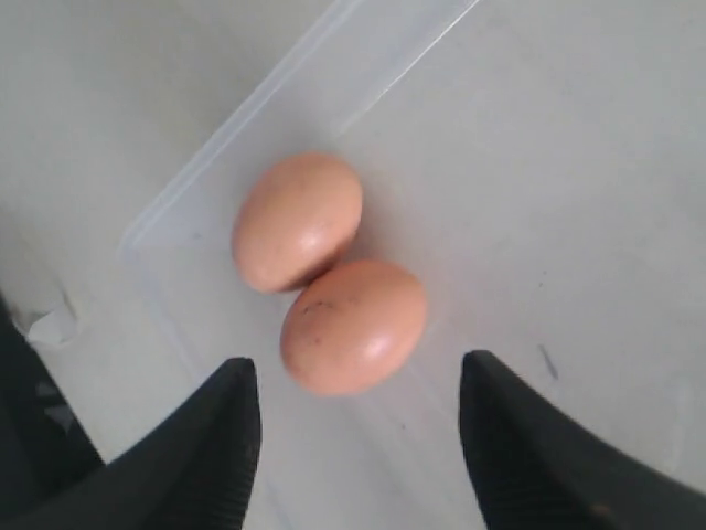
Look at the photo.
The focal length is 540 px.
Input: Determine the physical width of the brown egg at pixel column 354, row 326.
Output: 5.2 cm
